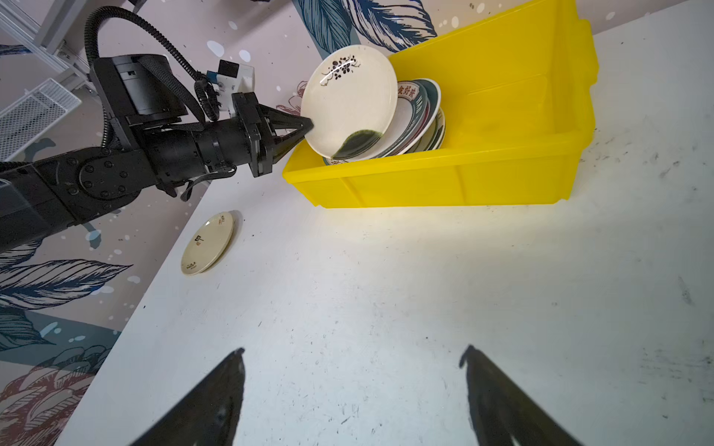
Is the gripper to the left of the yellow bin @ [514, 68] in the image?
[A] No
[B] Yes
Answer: [B]
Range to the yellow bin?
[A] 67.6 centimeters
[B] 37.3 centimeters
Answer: [B]
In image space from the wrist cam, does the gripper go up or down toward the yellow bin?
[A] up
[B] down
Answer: [A]
